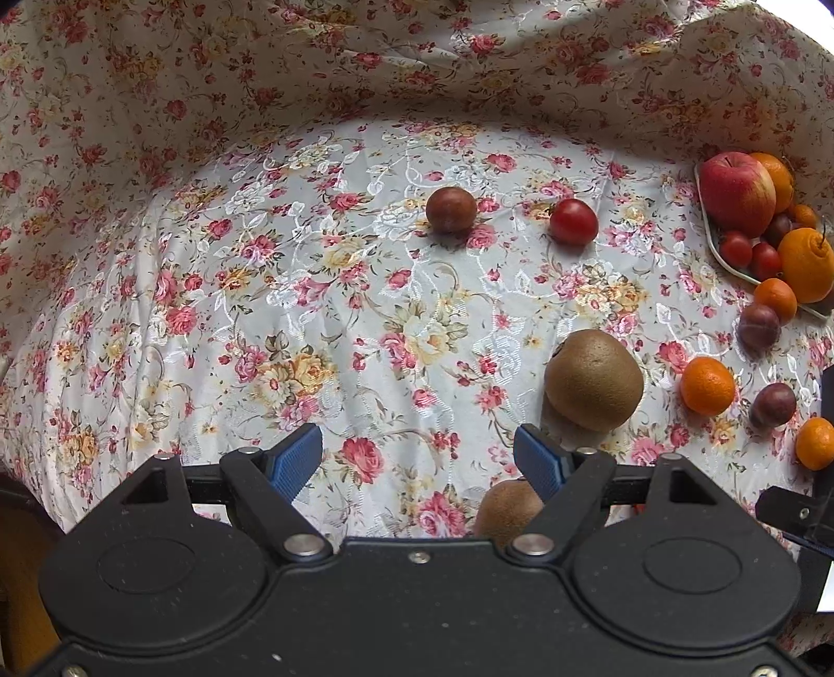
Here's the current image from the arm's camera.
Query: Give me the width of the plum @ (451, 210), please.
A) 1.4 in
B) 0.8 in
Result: A)
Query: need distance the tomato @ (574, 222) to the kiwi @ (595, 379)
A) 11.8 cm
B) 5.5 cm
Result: A)
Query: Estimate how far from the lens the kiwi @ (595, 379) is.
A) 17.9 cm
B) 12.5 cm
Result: A)
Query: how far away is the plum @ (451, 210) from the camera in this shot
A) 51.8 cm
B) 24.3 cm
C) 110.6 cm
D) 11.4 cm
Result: B)
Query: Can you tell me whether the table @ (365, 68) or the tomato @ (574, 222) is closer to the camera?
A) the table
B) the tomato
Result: B)
